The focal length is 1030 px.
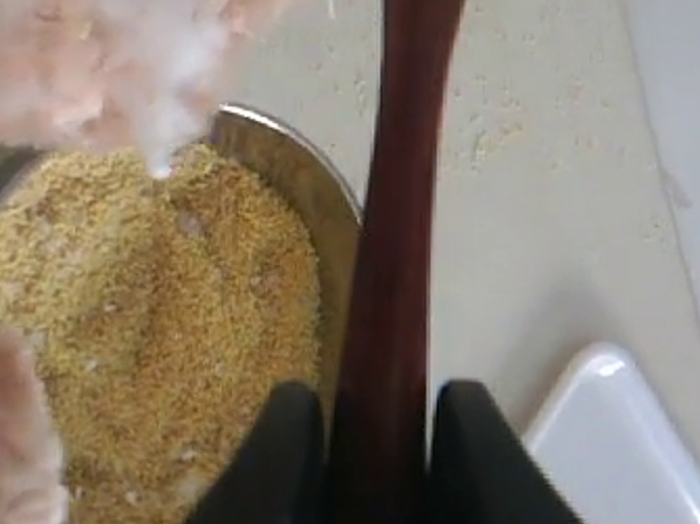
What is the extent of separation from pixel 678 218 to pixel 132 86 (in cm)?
40.4

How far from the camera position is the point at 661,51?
1.597 feet

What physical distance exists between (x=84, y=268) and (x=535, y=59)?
0.246 metres

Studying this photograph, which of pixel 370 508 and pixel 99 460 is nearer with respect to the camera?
pixel 370 508

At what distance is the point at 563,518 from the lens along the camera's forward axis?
89 mm

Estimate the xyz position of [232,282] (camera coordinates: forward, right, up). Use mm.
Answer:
(314, -35, -6)

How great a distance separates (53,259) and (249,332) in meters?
0.066

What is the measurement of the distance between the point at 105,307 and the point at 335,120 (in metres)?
0.128

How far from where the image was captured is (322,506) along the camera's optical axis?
105 millimetres

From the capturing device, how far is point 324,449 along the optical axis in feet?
0.349

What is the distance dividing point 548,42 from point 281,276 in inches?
7.93

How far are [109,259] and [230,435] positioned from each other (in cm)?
6.4

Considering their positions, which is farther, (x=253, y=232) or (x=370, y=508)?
(x=253, y=232)

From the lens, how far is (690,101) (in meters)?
0.487

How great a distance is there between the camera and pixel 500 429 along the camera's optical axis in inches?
4.13

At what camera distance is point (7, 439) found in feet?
0.554

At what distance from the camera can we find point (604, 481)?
0.497m

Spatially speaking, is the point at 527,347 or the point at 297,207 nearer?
the point at 297,207

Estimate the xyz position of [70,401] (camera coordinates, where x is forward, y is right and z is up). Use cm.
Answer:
(28.3, -7.5, -3.7)

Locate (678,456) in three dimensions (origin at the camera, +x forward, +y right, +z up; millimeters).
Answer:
(522, 164, -97)

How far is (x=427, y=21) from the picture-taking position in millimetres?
113

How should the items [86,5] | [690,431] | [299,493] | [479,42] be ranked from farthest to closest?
1. [690,431]
2. [479,42]
3. [86,5]
4. [299,493]

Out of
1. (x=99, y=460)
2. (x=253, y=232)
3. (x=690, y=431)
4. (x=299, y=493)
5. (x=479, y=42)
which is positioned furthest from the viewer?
(x=690, y=431)
